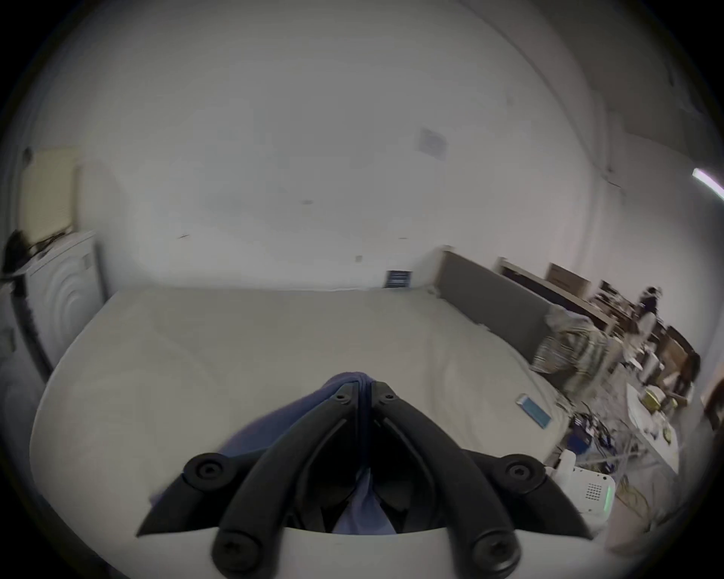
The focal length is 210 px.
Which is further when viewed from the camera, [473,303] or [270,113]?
[473,303]

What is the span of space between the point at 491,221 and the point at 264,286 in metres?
1.758

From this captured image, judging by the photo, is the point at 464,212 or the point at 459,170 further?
the point at 464,212

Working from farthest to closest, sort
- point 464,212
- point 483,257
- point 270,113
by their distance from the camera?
point 483,257 > point 464,212 > point 270,113

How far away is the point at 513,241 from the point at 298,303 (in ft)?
6.668

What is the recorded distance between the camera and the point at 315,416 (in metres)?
0.075

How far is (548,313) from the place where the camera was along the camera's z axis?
2.299 ft

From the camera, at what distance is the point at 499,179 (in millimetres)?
1383

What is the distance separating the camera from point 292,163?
898 millimetres

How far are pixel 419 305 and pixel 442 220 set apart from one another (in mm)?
625

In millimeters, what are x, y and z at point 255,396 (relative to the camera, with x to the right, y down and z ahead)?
(-285, 283, 483)

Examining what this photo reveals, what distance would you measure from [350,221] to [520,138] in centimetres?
181.6

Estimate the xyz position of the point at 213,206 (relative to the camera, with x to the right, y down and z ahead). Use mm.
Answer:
(-730, -412, 837)

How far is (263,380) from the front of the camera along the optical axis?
539mm

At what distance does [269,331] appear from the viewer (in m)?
0.748

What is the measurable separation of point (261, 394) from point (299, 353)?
0.212m

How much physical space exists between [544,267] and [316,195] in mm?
3023

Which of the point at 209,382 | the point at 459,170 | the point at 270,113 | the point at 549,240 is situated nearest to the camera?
the point at 209,382

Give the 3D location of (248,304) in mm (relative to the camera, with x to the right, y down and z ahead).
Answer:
(-516, 63, 889)

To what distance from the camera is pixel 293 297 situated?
1032 mm

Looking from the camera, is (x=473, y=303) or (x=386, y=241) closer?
(x=473, y=303)

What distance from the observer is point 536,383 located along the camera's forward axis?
649 millimetres

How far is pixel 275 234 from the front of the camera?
3.344 feet
